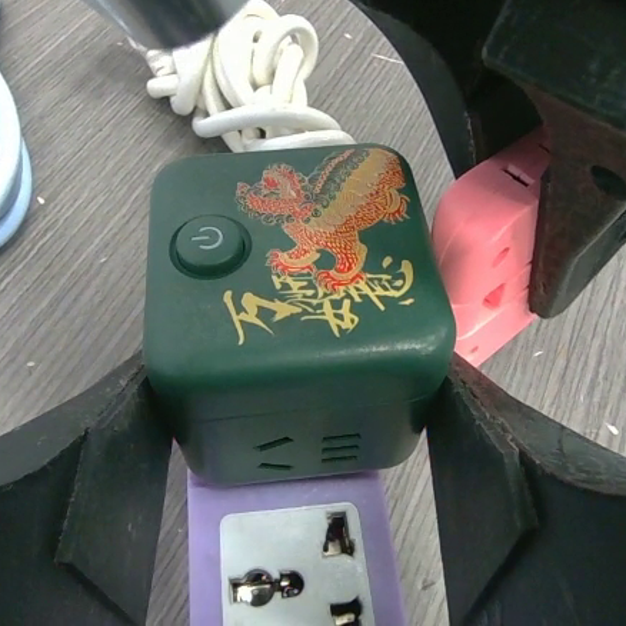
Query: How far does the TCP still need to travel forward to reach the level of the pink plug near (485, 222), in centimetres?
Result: Approx. 1.2cm
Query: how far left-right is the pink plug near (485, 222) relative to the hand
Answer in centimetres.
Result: Right: 4.0cm
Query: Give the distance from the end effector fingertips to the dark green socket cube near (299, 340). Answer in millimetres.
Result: Approx. 43mm
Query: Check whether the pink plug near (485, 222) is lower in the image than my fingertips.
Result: No
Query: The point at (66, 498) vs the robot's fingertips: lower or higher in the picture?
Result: Lower
